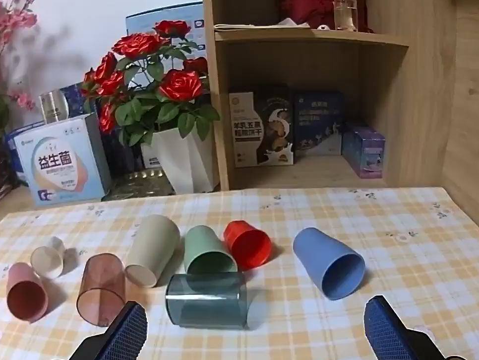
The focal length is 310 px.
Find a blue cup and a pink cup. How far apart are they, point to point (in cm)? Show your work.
Blue cup: at (341, 277), depth ≈ 42.9 cm
Pink cup: at (28, 299), depth ≈ 39.0 cm
Offset across the image ≈ 49.6 cm
Depth offset = 42.9 − 39.0 = 3.9 cm
Distance = √(offset across the image² + depth offset²) = √(49.6² + 3.9²) = 49.8 cm
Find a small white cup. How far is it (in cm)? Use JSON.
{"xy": [47, 259], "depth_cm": 45.9}
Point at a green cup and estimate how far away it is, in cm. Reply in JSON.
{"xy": [207, 254], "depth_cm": 43.8}
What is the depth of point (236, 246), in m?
0.48
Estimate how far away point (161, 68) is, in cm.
50.0
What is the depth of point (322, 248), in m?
0.41
